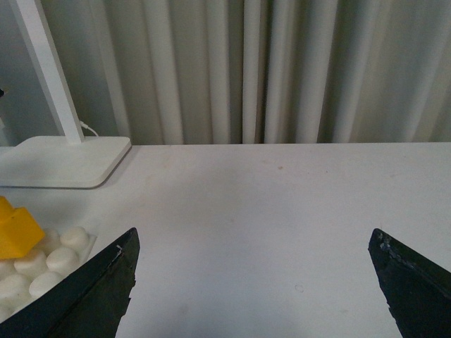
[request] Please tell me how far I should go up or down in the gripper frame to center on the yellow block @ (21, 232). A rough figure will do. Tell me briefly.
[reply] Move 113 mm down.
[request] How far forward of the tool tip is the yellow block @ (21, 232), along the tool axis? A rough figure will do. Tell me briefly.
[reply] Roughly 124 mm ahead of the tips.
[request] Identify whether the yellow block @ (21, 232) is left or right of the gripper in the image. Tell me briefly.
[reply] Left for the yellow block @ (21, 232).
